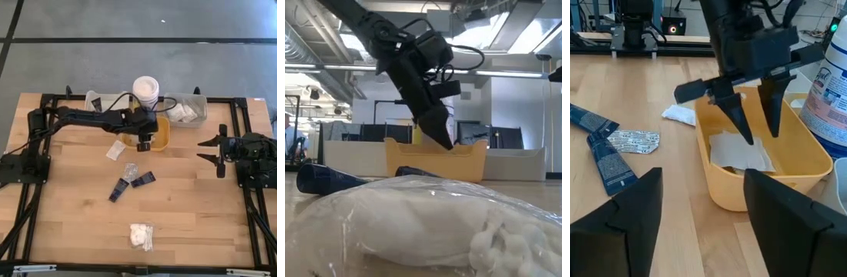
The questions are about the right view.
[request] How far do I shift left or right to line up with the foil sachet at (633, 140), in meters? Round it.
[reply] left 0.09 meters
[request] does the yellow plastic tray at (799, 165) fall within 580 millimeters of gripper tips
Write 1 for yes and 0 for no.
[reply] 1
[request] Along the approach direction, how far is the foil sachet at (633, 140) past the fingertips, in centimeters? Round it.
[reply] around 28 centimeters
